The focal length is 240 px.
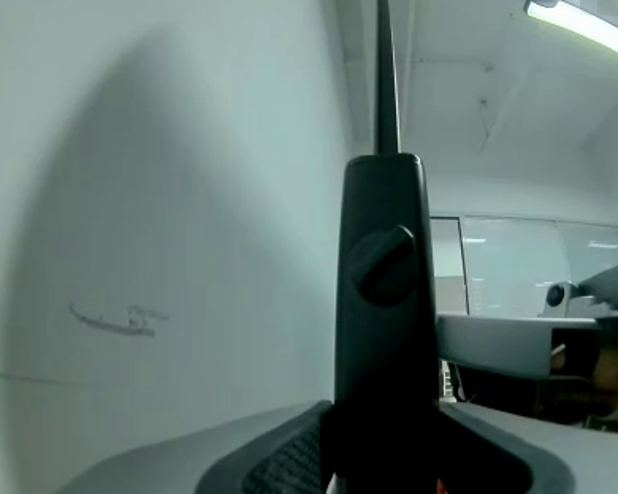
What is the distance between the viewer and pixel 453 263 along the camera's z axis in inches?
78.43

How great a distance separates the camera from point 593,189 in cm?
164.3

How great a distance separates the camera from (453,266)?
1984 mm

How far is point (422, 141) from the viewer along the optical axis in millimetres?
2475

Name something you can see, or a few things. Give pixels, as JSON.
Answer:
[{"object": "round knob", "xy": [385, 262]}]

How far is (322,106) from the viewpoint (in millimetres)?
1274

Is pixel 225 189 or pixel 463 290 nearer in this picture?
pixel 225 189

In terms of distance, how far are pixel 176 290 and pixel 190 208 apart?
0.130 metres

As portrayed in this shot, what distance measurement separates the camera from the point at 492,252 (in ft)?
6.137

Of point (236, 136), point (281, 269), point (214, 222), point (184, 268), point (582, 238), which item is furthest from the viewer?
point (582, 238)

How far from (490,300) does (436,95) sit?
6.935 ft

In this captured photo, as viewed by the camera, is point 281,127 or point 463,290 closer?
point 281,127

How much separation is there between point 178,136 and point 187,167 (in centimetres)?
4.9

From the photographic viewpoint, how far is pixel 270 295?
628 millimetres

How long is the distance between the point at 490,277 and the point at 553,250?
85.4 cm

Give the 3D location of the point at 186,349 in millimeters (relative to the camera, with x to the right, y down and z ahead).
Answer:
(-191, 145, 343)

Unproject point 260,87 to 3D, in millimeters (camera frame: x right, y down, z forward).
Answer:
(-146, -420, 615)

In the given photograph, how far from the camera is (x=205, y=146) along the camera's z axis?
43.0cm
